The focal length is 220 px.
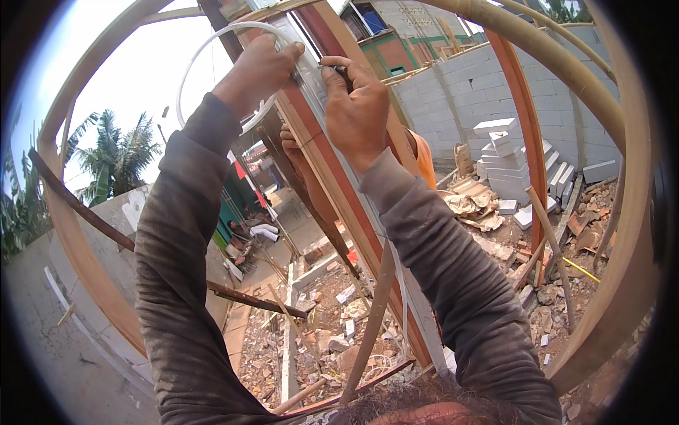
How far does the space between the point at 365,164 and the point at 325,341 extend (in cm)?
202.8

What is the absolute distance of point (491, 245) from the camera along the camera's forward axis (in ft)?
6.46

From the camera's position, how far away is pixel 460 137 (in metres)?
3.62

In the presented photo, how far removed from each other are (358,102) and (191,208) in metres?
0.21

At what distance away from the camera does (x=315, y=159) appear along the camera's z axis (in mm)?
406

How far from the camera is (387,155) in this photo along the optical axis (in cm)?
22.9

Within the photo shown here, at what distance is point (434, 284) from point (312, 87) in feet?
1.04

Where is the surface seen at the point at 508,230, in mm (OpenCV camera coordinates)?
(2027, 191, 1948)

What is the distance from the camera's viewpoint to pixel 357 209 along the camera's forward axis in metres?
0.45

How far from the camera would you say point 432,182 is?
78.0 cm

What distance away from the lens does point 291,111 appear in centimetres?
37.1

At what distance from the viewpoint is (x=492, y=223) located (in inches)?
84.80

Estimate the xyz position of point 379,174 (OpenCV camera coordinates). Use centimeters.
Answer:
(4.8, -4.3, 23.2)

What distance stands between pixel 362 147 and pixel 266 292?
4.40 m

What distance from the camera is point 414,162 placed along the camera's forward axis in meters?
0.47

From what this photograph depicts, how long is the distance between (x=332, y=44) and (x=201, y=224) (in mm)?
440

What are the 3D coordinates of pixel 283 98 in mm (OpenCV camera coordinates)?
(-97, -215, 360)

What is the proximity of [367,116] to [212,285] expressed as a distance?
1.17 m
